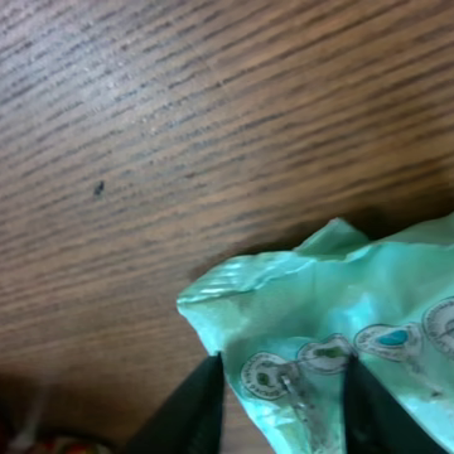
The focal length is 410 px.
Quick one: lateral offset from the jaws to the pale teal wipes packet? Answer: 28mm right
